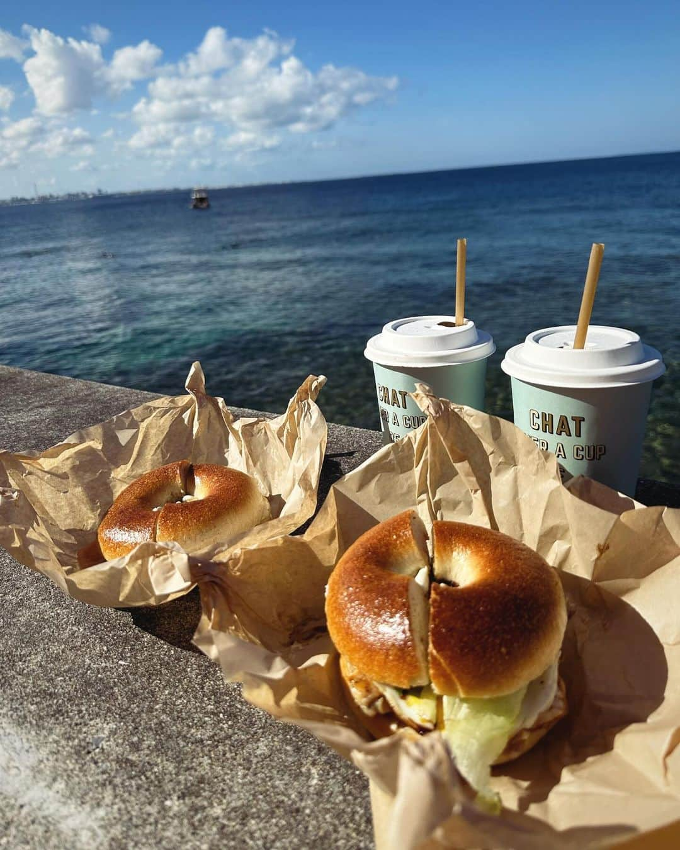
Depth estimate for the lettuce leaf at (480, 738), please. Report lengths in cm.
~38.1 centimetres

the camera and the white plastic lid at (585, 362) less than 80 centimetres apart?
yes

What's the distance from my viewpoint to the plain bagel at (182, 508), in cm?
~53.2 centimetres

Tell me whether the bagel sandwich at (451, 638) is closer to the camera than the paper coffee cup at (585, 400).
yes

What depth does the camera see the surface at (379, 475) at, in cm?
~51.9 centimetres

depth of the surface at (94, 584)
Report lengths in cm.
~45.4 centimetres

